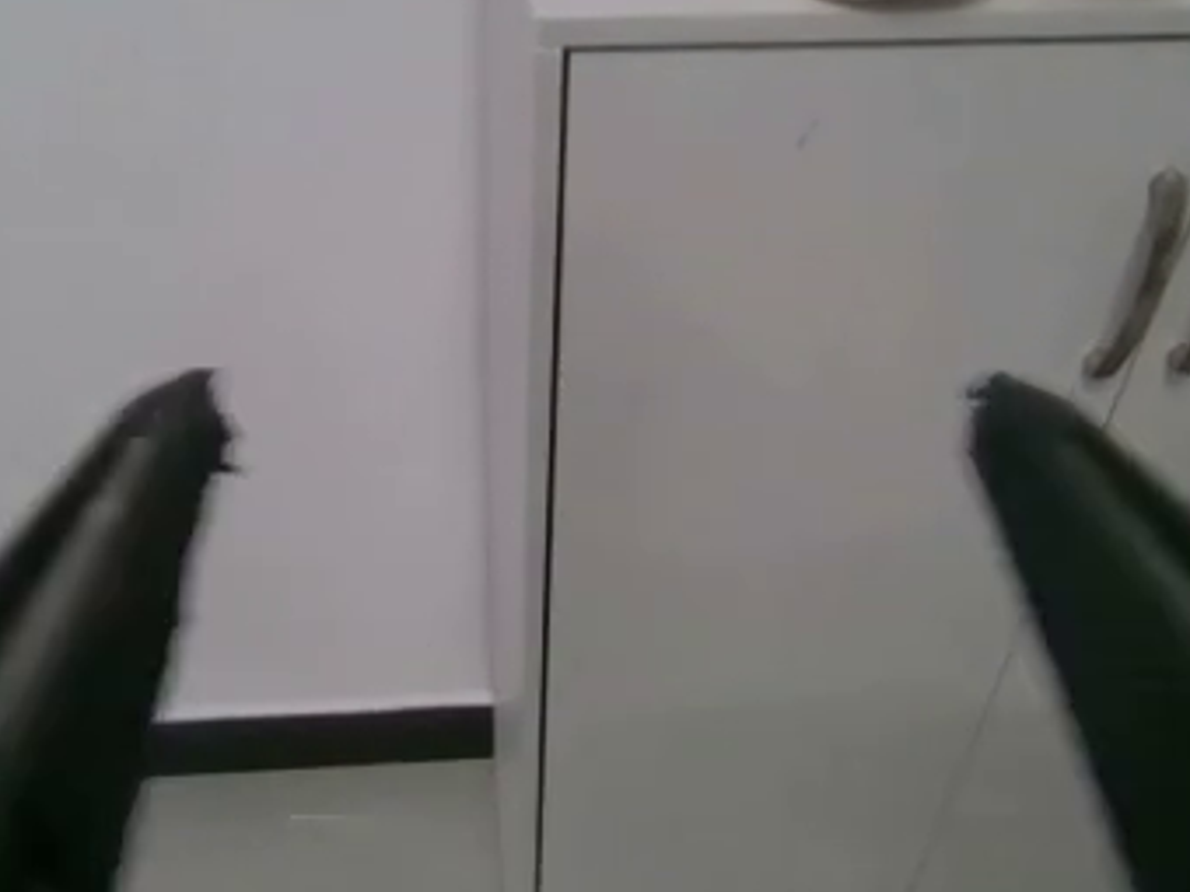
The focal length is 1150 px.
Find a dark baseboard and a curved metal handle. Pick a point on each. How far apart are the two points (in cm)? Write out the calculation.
Dark baseboard: at (229, 746), depth ≈ 90.7 cm
Curved metal handle: at (1170, 190), depth ≈ 39.1 cm
Difference across the image ≈ 55.5 cm
Depth difference = 90.7 − 39.1 = 51.6 cm
Distance = √(difference across the image² + depth difference²) = √(55.5² + 51.6²) = 75.8 cm
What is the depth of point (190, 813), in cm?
90.7
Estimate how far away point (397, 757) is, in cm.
93.7
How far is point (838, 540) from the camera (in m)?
0.49
